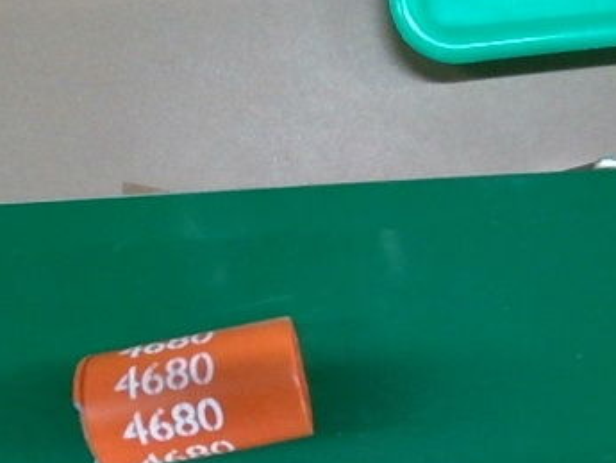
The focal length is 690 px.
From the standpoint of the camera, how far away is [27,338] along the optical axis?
0.272 meters

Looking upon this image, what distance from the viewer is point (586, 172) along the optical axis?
0.274m

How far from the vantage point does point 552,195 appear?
0.274 meters

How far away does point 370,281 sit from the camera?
10.75 inches

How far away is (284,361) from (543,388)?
0.373ft

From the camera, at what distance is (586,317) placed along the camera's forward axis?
27.3cm

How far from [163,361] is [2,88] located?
0.619 ft

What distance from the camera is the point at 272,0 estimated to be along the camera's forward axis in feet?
1.136

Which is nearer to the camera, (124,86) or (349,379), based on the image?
(349,379)

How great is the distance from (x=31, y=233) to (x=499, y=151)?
0.218m

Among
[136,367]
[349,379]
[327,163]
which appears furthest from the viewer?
[327,163]

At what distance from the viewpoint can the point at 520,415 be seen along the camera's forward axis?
10.71 inches

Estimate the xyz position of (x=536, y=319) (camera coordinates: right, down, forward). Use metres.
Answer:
(0.092, 0.035, 0.273)

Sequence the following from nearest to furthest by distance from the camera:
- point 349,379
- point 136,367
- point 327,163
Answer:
point 136,367 → point 349,379 → point 327,163

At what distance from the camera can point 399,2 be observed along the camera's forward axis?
321 mm

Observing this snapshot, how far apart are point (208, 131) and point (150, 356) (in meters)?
0.143

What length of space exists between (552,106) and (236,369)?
0.213 m

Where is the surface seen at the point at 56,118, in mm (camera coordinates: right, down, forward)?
(-123, -54, 346)

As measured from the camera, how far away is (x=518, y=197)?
274 millimetres

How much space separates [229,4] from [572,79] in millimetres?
170

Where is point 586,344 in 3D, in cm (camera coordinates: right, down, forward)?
(11.2, 4.5, 27.3)

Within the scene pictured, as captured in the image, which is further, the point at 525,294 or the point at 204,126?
the point at 204,126

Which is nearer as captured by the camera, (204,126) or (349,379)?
(349,379)
